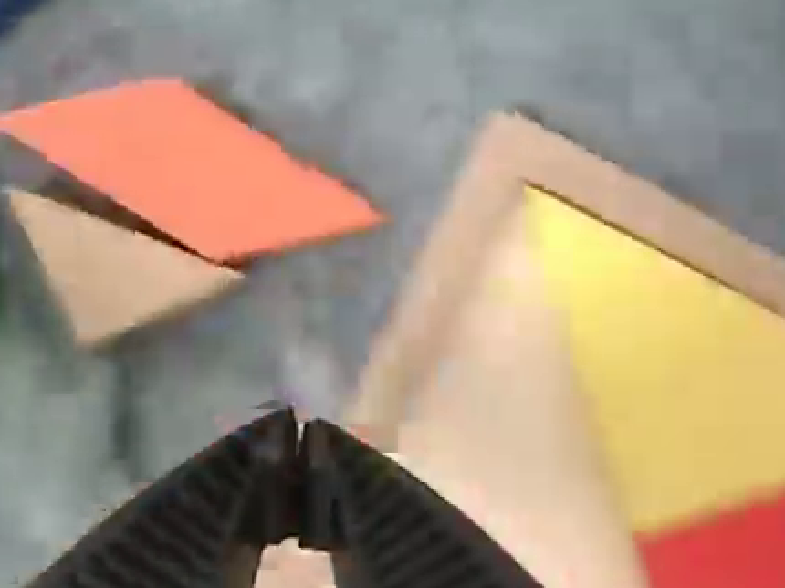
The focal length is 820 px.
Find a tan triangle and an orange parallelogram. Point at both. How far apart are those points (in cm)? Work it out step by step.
Tan triangle: at (103, 274), depth ≈ 15.6 cm
Orange parallelogram: at (183, 159), depth ≈ 15.4 cm
Difference in the image plane ≈ 2.6 cm
Depth difference = 15.6 − 15.4 = 0.2 cm
Distance = √(difference in the image plane² + depth difference²) = √(2.6² + 0.2²) = 2.6 cm
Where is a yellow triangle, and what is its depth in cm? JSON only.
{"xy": [685, 373], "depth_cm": 15.7}
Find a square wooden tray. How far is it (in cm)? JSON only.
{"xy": [442, 262], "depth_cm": 15.7}
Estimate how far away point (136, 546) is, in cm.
9.6
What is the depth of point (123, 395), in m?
0.165
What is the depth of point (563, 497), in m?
0.165
